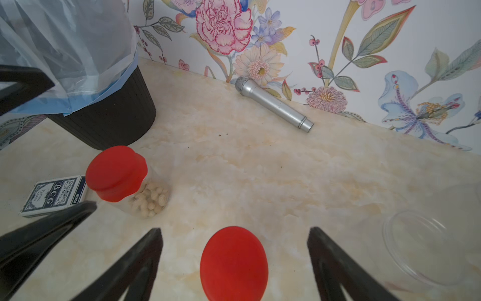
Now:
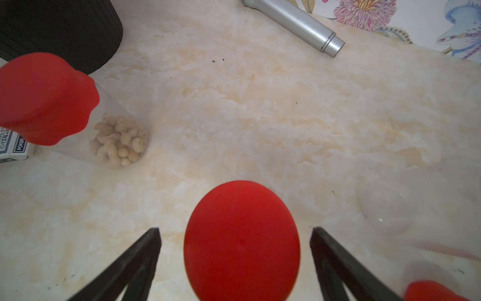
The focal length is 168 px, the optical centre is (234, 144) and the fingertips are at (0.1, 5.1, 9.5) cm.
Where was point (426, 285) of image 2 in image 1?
out of view
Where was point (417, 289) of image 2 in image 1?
out of view
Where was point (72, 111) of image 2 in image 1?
[133, 181]
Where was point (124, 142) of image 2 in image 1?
[153, 198]
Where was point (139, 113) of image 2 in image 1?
[163, 174]
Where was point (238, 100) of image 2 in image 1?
[237, 164]
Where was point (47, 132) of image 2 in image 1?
[117, 194]
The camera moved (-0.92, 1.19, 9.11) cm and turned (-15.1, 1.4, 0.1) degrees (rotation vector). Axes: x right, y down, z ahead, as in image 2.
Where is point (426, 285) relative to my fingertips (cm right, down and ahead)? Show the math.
Match in image 1: out of view, so can't triangulate
Estimated depth ≈ 18.4 cm
Right of the camera ≈ 20.9 cm
Down from the camera ≈ 14.4 cm
From the fingertips = (right, down, depth) − fingertips = (20.9, 14.4, 18.4) − (0.1, 5.1, 9.5) = (20.8, 9.3, 8.9) cm
Would closing now pinch that exact spot? no
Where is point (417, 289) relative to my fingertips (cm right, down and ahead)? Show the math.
Match in image 1: out of view, so can't triangulate
Estimated depth ≈ 18.3 cm
Right of the camera ≈ 19.9 cm
Down from the camera ≈ 14.7 cm
From the fingertips = (right, down, depth) − fingertips = (19.9, 14.7, 18.3) − (0.1, 5.1, 9.5) = (19.8, 9.6, 8.8) cm
Would closing now pinch that exact spot? no
